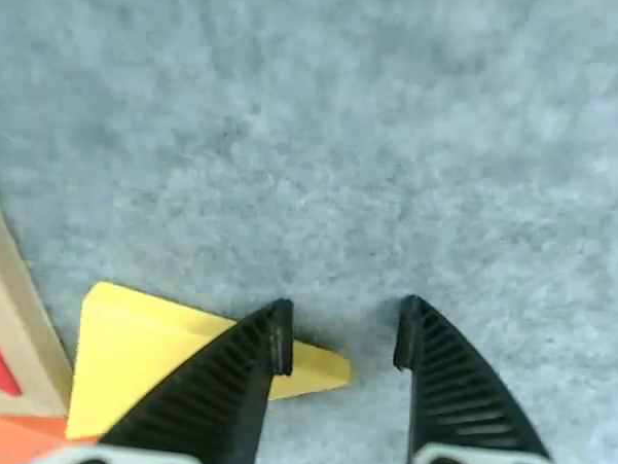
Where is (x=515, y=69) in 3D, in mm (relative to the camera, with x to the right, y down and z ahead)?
(37, -29, 82)

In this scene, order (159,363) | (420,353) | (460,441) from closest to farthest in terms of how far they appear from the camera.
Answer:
(460,441)
(420,353)
(159,363)

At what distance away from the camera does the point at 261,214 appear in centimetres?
10.4

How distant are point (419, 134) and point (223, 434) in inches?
2.62

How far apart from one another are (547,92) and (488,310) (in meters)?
0.056

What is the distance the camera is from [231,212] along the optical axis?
0.104 meters

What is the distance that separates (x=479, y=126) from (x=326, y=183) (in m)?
0.032

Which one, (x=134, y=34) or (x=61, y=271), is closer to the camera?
(x=134, y=34)

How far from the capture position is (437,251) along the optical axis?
0.351ft

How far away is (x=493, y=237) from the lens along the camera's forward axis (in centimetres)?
10.4

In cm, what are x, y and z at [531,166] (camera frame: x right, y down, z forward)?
(4.5, -1.3, 9.3)

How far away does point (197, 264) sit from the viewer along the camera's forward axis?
11.4cm

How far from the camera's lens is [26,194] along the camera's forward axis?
4.15 inches

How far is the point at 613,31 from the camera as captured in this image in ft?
0.253

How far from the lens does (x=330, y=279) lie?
11.4 centimetres

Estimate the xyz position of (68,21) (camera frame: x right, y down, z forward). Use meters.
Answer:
(-0.042, -0.037, 0.083)

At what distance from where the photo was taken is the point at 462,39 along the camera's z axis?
0.080 m

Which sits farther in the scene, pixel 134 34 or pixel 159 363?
pixel 159 363

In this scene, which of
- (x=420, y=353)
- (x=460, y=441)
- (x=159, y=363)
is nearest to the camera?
(x=460, y=441)

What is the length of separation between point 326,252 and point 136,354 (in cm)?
5.6

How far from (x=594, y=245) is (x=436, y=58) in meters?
0.058

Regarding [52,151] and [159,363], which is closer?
[52,151]
